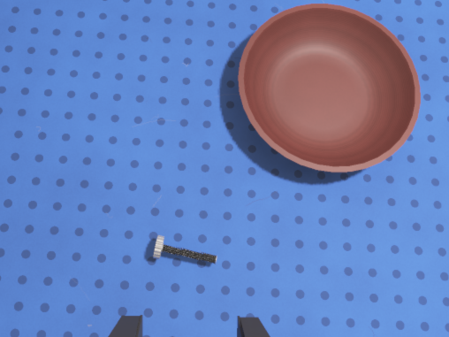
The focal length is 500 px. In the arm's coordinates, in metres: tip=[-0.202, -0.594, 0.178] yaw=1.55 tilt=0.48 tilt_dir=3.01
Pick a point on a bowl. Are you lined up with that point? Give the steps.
Bowl: pixel (329, 88)
Going straight down, the gripper lands at: (178, 323)
Offset right in the image ≈ 0.085 m
Offset up in the image ≈ 0.131 m
Image right, in the arm's axes = (cos(yaw), sin(yaw)) = (cos(1.55), sin(1.55)) = (0.021, 1.000)
Image up, in the arm's axes = (-sin(yaw), cos(yaw)) = (-1.000, 0.021)
Move = offset right × image right + offset up × image up = 0.085 × (0.021, 1.000) + 0.131 × (-1.000, 0.021) = (-0.129, 0.088) m
New position = tip + move = (-0.202, -0.594) + (-0.129, 0.088) = (-0.331, -0.506) m
Distance to move = √((-0.129)² + 0.088²) = 0.156 m
Lined up (within 0.02 m)? 0.156 ≥ 0.02, so no
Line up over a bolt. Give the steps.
Bolt: pixel (181, 251)
Going straight down, the gripper lands at: (178, 323)
Offset right in the image ≈ 0.000 m
Offset up in the image ≈ 0.035 m
Image right, in the arm's axes = (cos(yaw), sin(yaw)) = (cos(1.55), sin(1.55)) = (0.021, 1.000)
Image up, in the arm's axes = (-sin(yaw), cos(yaw)) = (-1.000, 0.021)
Move = offset right × image right + offset up × image up = 0.000 × (0.021, 1.000) + 0.035 × (-1.000, 0.021) = (-0.035, 0.001) m
New position = tip + move = (-0.202, -0.594) + (-0.035, 0.001) = (-0.237, -0.593) m
Distance to move = √((-0.035)² + 0.001²) = 0.035 m
Already lined up (within 0.02 m)? 0.035 ≥ 0.02, so no
